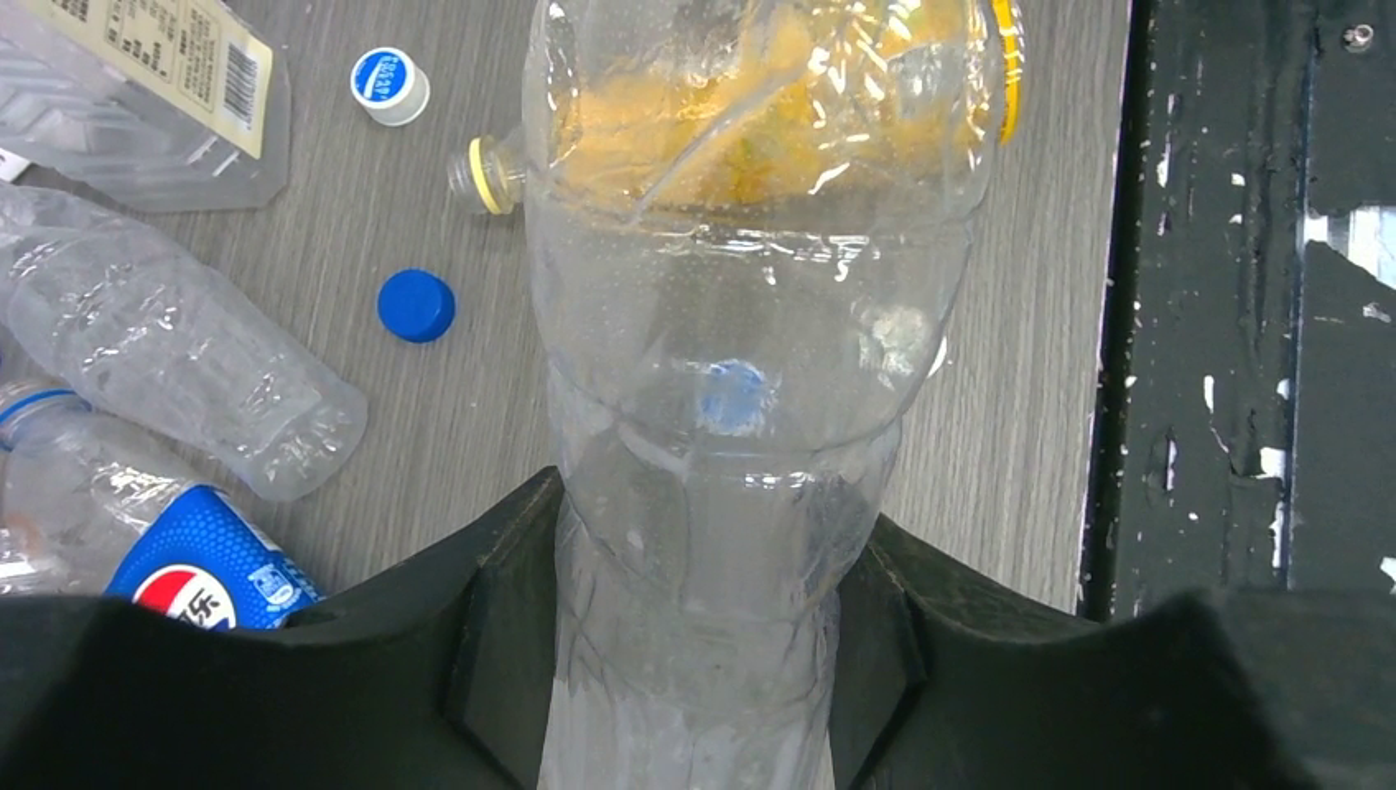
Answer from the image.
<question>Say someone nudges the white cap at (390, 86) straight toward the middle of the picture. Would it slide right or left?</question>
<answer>right</answer>
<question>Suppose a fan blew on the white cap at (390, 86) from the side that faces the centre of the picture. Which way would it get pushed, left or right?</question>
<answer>left</answer>
